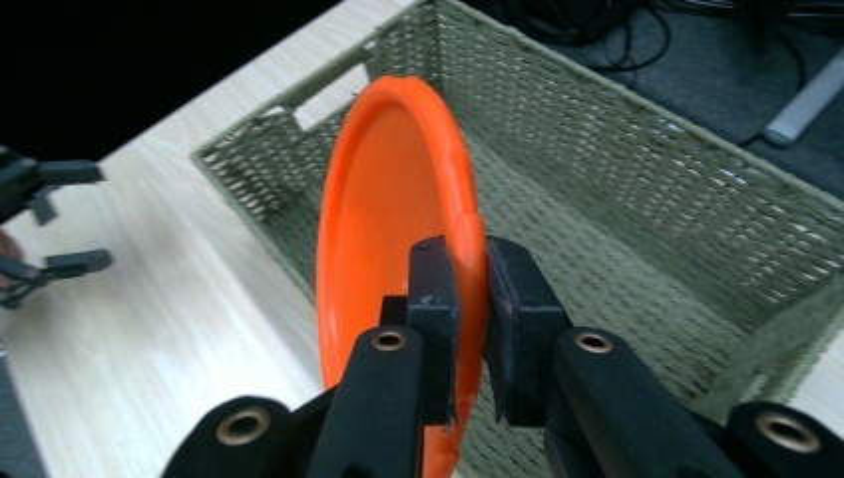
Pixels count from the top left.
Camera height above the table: 35.7 cm
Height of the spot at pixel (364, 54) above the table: 10.5 cm
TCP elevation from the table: 25.5 cm
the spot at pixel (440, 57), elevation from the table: 4.9 cm
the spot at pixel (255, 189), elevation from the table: 5.2 cm
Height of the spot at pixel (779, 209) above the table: 9.0 cm
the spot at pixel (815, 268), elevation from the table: 6.3 cm
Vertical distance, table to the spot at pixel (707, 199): 6.7 cm
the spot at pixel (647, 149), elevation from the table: 7.9 cm
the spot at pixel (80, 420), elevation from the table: 0.0 cm
